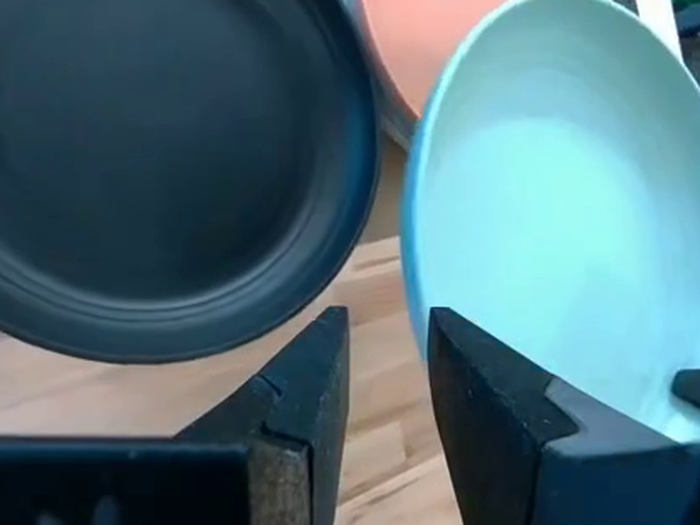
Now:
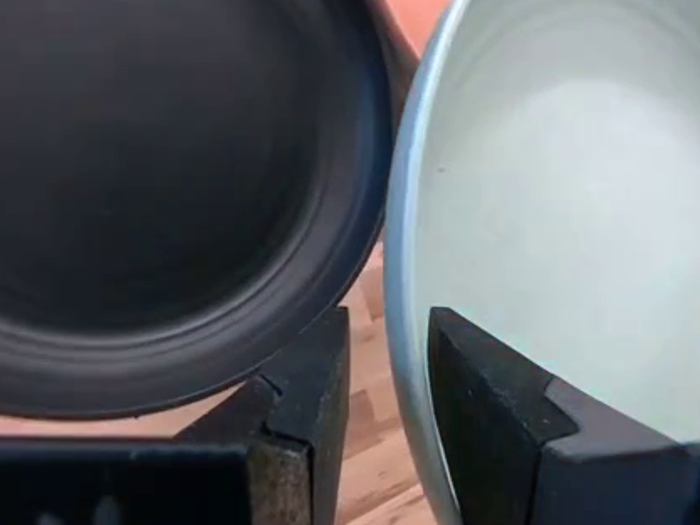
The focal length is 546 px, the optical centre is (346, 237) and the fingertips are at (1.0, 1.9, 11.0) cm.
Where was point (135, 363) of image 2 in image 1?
[160, 324]
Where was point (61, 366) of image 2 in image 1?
[100, 322]
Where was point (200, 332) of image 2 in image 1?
[214, 303]
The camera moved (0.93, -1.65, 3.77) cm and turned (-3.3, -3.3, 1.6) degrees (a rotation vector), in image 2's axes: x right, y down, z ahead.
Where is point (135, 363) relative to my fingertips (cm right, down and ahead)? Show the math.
Match in image 1: (160, 324)
Lens distortion: small
Corrected for the turn = (160, 324) rotated by (3.3, 3.3, -1.6) degrees = (198, 295)
Shift in y = 295 − 363 = -68 px
Pixels from centre = 295 − 237 = 58 px
Depth = (focal length × move down − pixels from centre × move ahead) / shift = (546 × (-1.65) − 58 × 3.77) / (-68) = (-900.9 − 218.66) / (-68) = -1119.56 / (-68) = 16.5 cm
Right of the camera = (x − centre x) × depth / focal length = (135 − 346) × 16.5 / 546 = -6.4 cm
Down from the camera = (y − centre y) × depth / focal length = (363 − 237) × 16.5 / 546 = 3.8 cm
Offset = (right, down, depth) − fingertips = (-6.4, 3.8, 16.5) − (1.0, 1.9, 11.0) = (-7.4, 1.9, 5.5) cm
Is that point where the fingertips would close? no
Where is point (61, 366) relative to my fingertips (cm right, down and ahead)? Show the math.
Match in image 1: (100, 322)
Lens distortion: small
Corrected for the turn = (100, 322) rotated by (3.3, 3.3, -1.6) degrees = (141, 295)
Shift in x = 141 − 61 = 80 px
Pixels from centre = 141 − 346 = -205 px
Depth = (focal length × move right − pixels from centre × move ahead) / shift = (546 × 0.93 − (-205) × 3.77) / 80 = (507.78 − (-772.85)) / 80 = 1280.63 / 80 = 16.0 cm
Right of the camera = (x − centre x) × depth / focal length = (61 − 346) × 16.0 / 546 = -8.4 cm
Down from the camera = (y − centre y) × depth / focal length = (366 − 237) × 16.0 / 546 = 3.8 cm
Offset = (right, down, depth) − fingertips = (-8.4, 3.8, 16.0) − (1.0, 1.9, 11.0) = (-9.4, 1.9, 5.0) cm
Is that point where the fingertips would close? no
